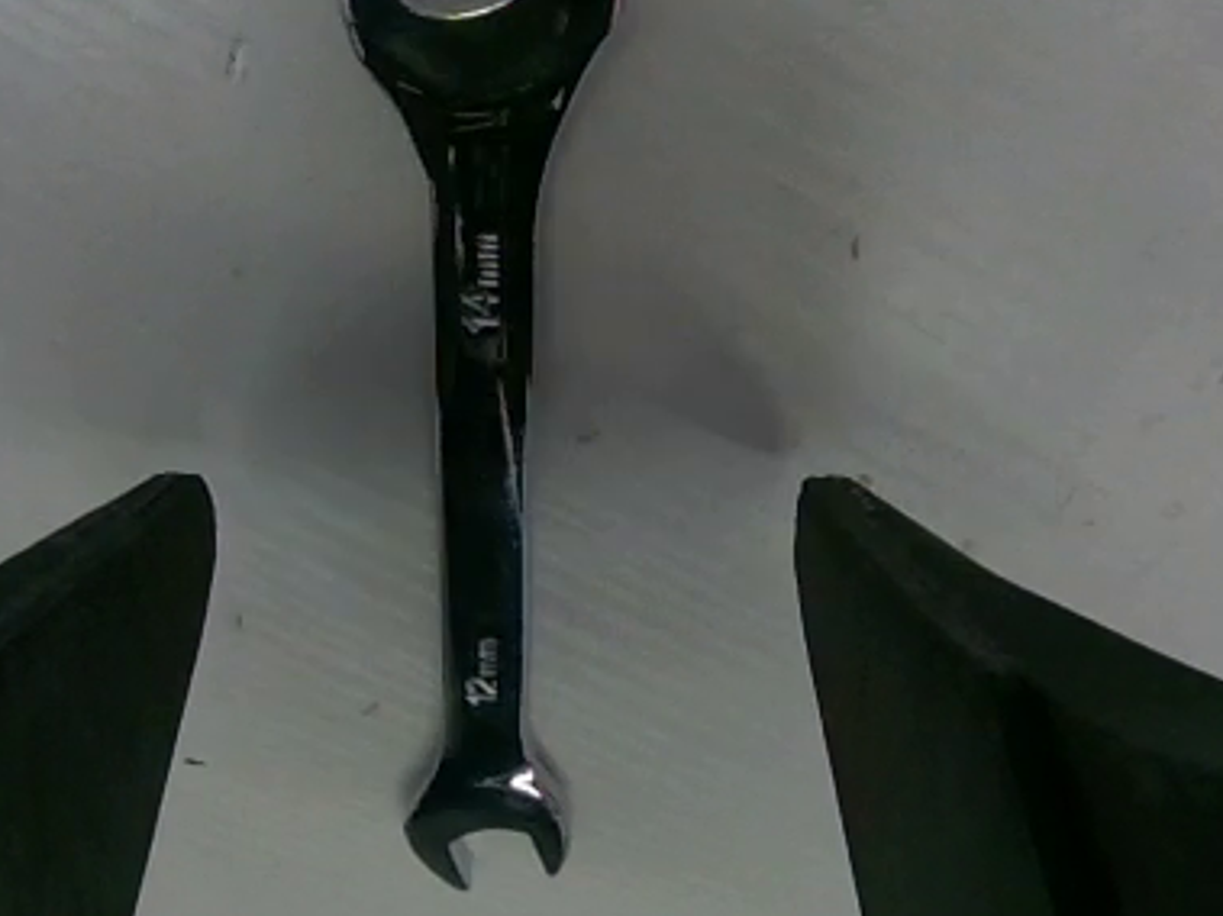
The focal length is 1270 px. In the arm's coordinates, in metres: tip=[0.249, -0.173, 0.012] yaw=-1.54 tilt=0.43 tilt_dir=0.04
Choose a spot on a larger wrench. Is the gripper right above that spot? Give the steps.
Larger wrench: pixel (479, 72)
Spot straight below the gripper: (501, 447)
Offset right in the image: about -0.001 m
Offset up in the image: about 0.049 m
Image right, in the arm's axes = (cos(yaw), sin(yaw)) = (cos(-1.54), sin(-1.54)) = (0.031, -1.000)
Image up, in the arm's axes = (-sin(yaw), cos(yaw)) = (1.000, 0.031)
Move = offset right * image right + offset up * image up = -0.001 * (0.031, -1.000) + 0.049 * (1.000, 0.031) = (0.049, 0.003) m
Target = tip + move = (0.249, -0.173) + (0.049, 0.003) = (0.298, -0.170) m
Distance to move = sqrt(0.049^2 + 0.003^2) = 0.049 m
Lined up (within 0.02 m)? 0.049 >= 0.02, so no
